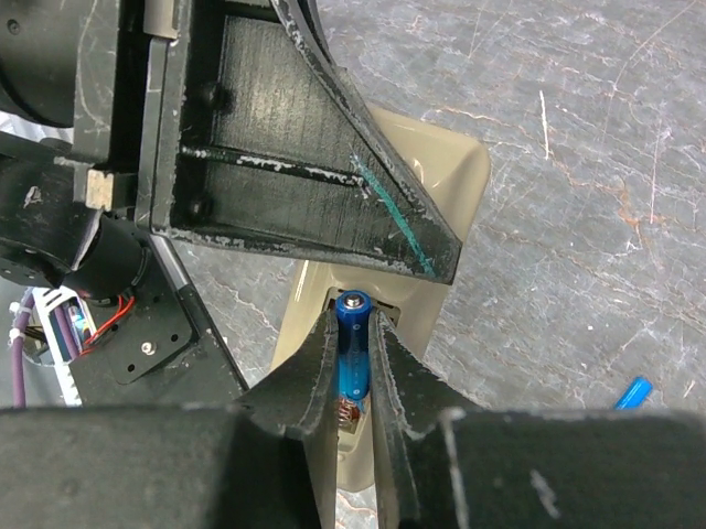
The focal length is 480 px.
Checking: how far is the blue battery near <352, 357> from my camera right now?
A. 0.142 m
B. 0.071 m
A. 0.142 m
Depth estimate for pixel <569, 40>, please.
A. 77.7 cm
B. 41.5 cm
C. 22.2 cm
B. 41.5 cm
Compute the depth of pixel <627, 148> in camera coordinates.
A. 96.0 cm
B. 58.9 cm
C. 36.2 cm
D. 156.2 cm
C. 36.2 cm
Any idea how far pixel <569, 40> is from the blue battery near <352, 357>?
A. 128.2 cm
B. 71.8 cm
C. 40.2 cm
C. 40.2 cm
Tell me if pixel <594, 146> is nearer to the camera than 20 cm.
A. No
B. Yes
A. No
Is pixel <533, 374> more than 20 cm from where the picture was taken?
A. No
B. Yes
B. Yes
